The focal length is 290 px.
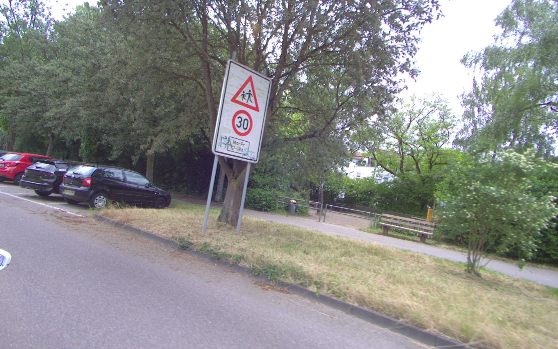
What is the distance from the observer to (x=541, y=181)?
10.9 m

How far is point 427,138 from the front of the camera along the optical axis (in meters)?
29.0

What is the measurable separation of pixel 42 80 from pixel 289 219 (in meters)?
16.0

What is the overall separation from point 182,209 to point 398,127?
845 cm

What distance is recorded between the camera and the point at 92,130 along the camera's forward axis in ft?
52.8

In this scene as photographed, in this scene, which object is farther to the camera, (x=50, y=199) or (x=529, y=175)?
(x=50, y=199)

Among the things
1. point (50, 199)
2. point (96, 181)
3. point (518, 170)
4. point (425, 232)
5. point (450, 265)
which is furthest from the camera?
point (425, 232)

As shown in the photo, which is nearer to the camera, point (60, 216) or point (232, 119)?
point (232, 119)

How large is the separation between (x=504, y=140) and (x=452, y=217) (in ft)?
30.2

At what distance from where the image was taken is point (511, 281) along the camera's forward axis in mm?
6661

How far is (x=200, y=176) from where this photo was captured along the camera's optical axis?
19949 millimetres

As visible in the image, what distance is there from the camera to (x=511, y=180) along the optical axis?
5.90m

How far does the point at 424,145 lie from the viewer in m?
27.0

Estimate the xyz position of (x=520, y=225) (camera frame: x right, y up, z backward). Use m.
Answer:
(5.07, -0.88, -6.05)

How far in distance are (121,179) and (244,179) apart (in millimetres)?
5570

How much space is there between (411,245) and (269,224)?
5.56 metres

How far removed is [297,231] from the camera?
925 centimetres

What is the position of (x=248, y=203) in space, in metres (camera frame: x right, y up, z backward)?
(-1.84, -1.18, -16.69)

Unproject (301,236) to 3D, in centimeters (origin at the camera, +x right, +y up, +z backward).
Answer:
(62, -150, -829)

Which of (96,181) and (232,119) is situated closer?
(232,119)

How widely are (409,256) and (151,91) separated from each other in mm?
8179

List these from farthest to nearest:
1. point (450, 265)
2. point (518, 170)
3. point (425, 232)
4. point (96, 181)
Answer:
point (425, 232), point (96, 181), point (450, 265), point (518, 170)

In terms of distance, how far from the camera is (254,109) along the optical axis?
265 inches
